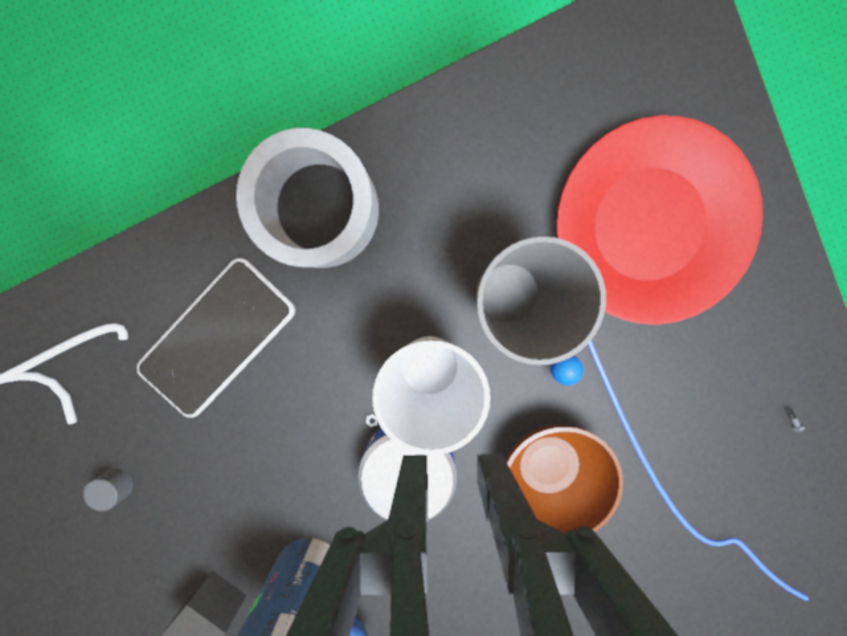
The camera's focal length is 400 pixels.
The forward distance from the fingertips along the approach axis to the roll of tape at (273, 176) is 188 mm.
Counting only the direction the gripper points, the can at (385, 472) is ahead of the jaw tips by 178 mm.
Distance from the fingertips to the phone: 284 mm.
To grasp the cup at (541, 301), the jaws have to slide right.
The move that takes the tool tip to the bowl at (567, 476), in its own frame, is 121 mm to the right, 112 mm down and 209 mm forward.
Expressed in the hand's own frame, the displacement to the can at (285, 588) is 122 mm to the left, 175 mm down and 148 mm forward.
